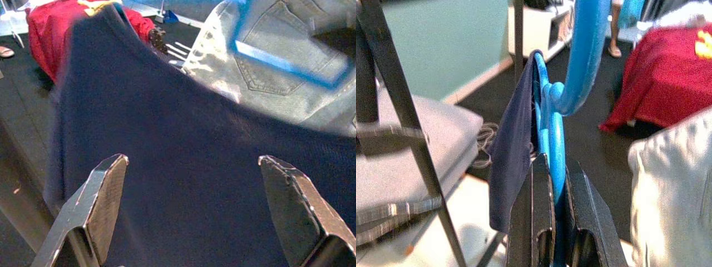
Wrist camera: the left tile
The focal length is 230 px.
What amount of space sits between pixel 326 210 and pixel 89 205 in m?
0.074

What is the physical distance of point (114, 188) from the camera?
90 mm

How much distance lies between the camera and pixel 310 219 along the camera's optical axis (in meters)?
0.070

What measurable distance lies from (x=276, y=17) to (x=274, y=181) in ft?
0.942

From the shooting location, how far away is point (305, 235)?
0.234 ft

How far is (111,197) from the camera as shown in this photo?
0.085 meters

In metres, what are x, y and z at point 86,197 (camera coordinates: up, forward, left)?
(-0.022, 0.075, 0.032)

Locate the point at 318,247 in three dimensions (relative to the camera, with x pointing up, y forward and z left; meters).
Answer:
(-0.035, 0.067, -0.041)

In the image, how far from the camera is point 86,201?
0.073 meters

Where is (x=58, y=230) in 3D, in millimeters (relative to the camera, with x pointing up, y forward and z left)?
(-29, 66, 36)

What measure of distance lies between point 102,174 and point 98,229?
1.9 cm

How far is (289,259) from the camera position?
0.080 metres

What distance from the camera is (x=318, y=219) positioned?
0.068 meters

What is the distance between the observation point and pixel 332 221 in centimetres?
6.7

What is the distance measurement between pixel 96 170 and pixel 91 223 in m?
0.024

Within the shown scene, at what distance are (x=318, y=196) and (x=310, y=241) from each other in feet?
0.047

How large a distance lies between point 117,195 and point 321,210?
74mm

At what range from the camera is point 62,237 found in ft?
0.209
